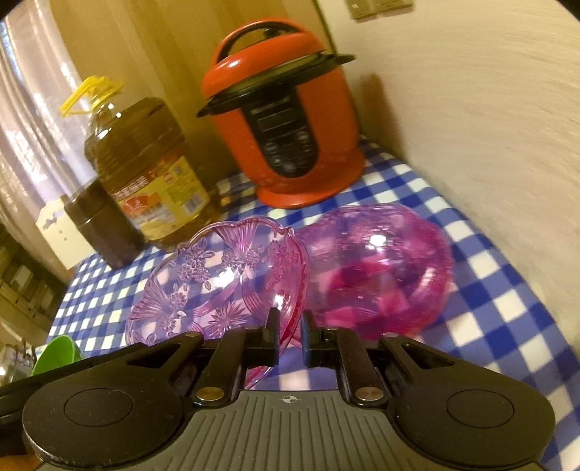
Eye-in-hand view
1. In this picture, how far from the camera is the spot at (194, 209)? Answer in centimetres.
44.5 centimetres
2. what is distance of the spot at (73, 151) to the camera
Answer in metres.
1.162 metres
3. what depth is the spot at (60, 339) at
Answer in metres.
0.302 metres
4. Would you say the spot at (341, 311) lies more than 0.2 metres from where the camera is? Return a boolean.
True
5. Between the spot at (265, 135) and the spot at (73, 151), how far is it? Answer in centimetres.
154.7 centimetres
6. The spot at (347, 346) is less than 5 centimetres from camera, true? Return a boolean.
False
